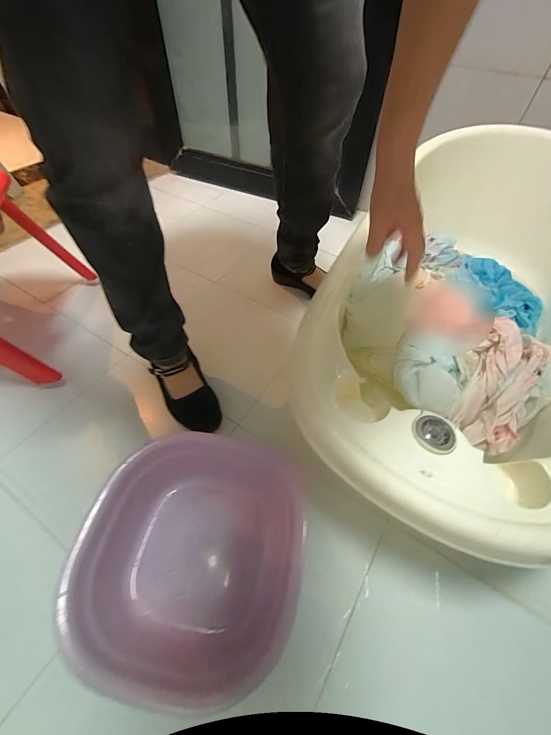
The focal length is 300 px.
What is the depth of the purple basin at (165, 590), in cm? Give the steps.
Endpoints: (184, 432), (182, 714)
Physical span: about 39.2 cm
Span in the image = sqrt((184 - 182)^2 + (714 - 432)^2) = 282 px
Distance from the camera = focal length * physical span / span in the image = 300 * 39.2 / 282 = 41.7 cm
